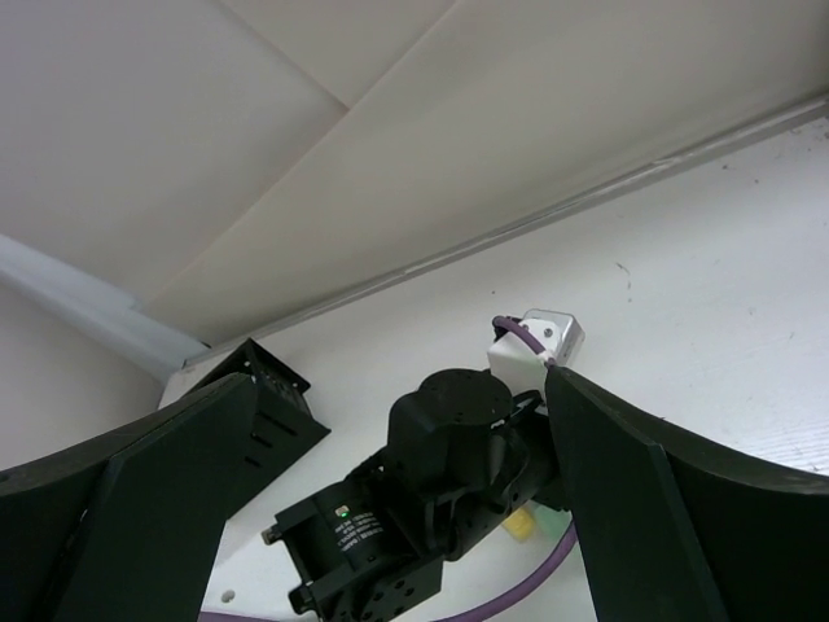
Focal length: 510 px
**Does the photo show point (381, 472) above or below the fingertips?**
below

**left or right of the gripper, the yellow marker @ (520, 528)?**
right

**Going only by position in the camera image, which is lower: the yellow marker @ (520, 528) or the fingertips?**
the yellow marker @ (520, 528)

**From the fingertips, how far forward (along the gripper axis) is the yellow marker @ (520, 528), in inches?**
2.8

